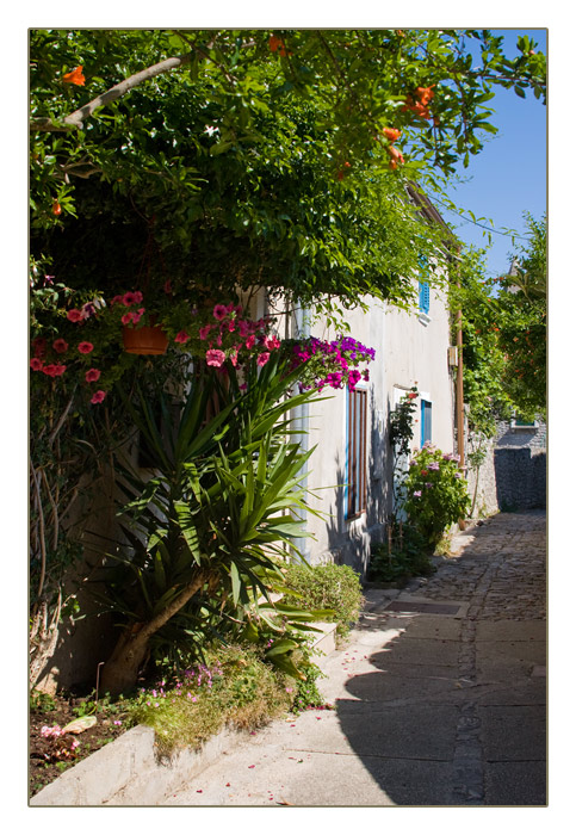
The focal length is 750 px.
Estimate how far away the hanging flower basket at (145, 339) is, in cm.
329.9
